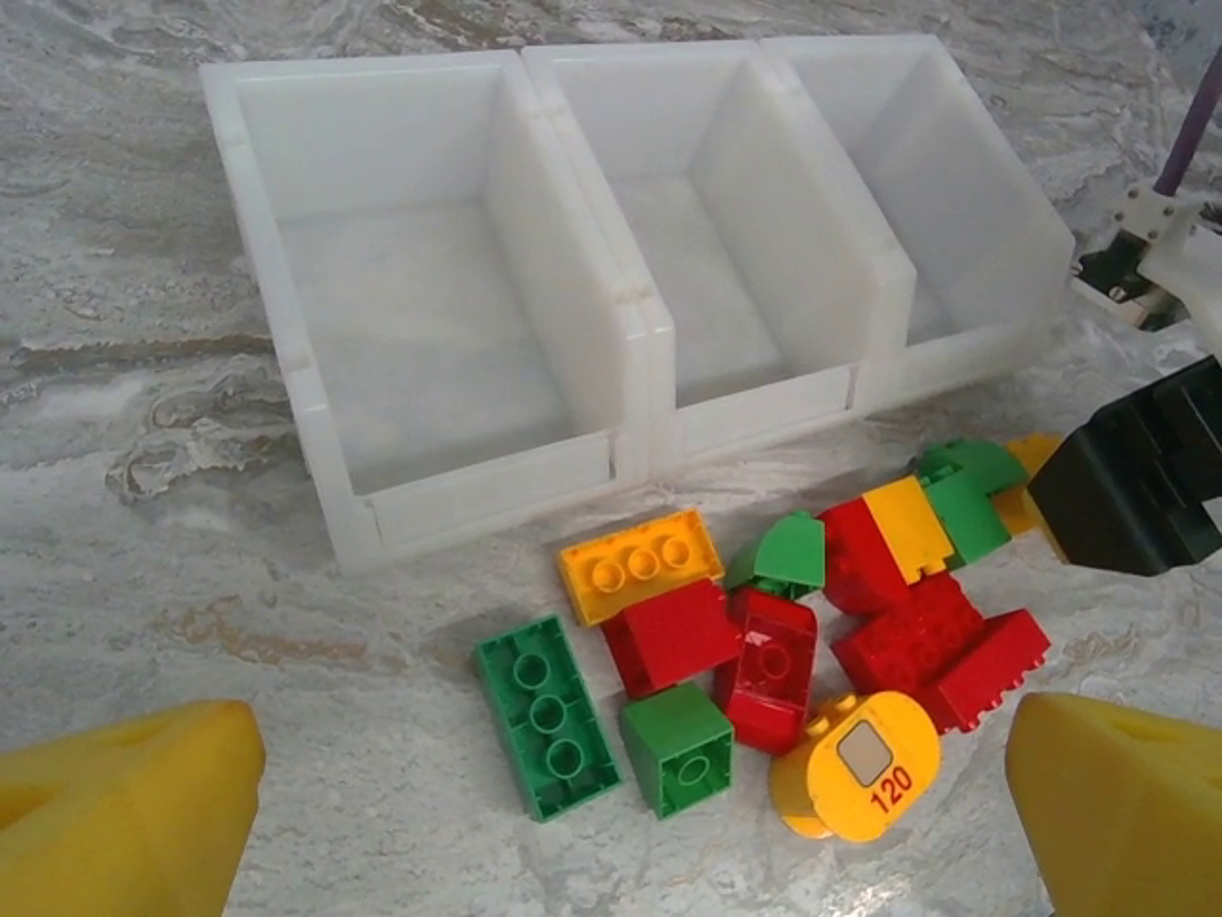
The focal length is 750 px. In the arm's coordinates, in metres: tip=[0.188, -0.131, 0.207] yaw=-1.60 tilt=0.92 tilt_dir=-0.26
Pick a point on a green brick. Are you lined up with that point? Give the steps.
Green brick: pixel (676, 734)
Spot straight below the gripper: (472, 787)
Gap right in the image ≈ 0.069 m
Gap up in the image ≈ 0.018 m
Image right, in the arm's axes = (cos(yaw), sin(yaw)) = (cos(-1.60), sin(-1.60)) = (-0.029, -1.000)
Image up, in the arm's axes = (-sin(yaw), cos(yaw)) = (1.000, -0.029)
Move = gap right · image right + gap up · image up = 0.069 · (-0.029, -1.000) + 0.018 · (1.000, -0.029) = (0.016, -0.070) m
Goal = tip + move = (0.188, -0.131) + (0.016, -0.070) = (0.204, -0.201) m
Distance to move = √(0.016² + (-0.070)²) = 0.072 m
Lined up (within 0.02 m)? 0.072 ≥ 0.02, so no
